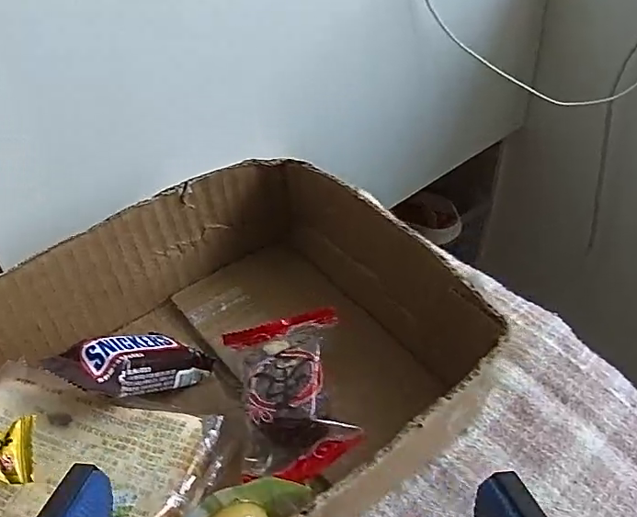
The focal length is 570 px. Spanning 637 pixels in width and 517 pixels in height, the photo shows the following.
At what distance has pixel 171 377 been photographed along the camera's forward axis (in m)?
0.246

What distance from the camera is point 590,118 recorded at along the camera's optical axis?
1.986 feet

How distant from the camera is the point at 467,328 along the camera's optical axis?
23.3cm

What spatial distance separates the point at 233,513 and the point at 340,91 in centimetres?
33.4

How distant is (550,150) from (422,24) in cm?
30.5

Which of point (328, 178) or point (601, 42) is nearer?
point (328, 178)

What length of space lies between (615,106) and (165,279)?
537 mm

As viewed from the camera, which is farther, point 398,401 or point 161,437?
point 398,401

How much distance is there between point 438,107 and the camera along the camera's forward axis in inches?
21.36

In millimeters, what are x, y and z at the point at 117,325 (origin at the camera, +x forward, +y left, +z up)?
(290, 108, -35)

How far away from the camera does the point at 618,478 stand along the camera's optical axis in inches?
8.82

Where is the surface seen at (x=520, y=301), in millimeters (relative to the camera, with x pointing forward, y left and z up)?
(304, -114, -22)

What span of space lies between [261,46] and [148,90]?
0.281 feet

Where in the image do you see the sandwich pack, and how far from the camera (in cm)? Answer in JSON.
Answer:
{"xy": [94, 448], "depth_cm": 19.9}

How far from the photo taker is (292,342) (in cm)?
25.1

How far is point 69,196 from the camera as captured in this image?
12.18 inches

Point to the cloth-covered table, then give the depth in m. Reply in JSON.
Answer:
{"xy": [608, 409], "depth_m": 0.250}

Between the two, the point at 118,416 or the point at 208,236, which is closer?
the point at 118,416

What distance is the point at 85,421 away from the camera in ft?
0.686
